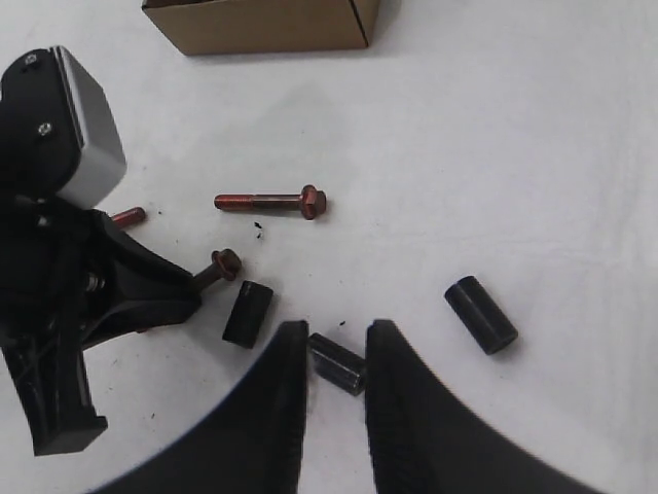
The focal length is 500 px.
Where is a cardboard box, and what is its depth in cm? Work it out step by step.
Position in the image: (218, 26)
Edge pixels: (157, 27), (373, 27)
Apparent size = 373 - 157 = 216 px
Actual size ~ 15.1 cm
Depth = focal length * actual size / apparent size = 500 * 15.1 / 216 = 35.0 cm
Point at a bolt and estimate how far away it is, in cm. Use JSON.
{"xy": [312, 201], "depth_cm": 28.1}
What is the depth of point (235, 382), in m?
0.27
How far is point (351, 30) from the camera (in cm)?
31.1
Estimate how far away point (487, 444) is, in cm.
7.0
